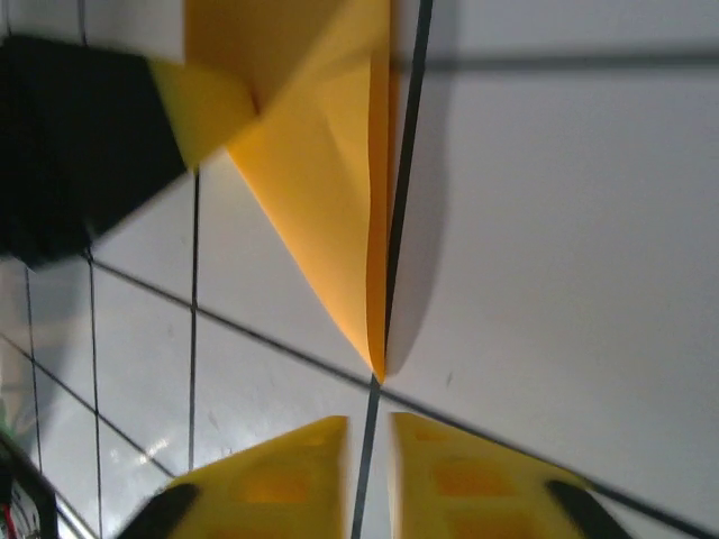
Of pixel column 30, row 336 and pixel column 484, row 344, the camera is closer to pixel column 484, row 344.
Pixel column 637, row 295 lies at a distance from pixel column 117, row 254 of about 23.7 cm.
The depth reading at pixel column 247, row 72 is 16.1 cm.
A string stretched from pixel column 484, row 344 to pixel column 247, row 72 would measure 12.6 cm.
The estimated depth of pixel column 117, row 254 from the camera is 23.7 cm.
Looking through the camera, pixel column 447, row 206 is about 12.4 cm away.
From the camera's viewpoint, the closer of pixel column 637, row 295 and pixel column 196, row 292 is pixel column 637, row 295.
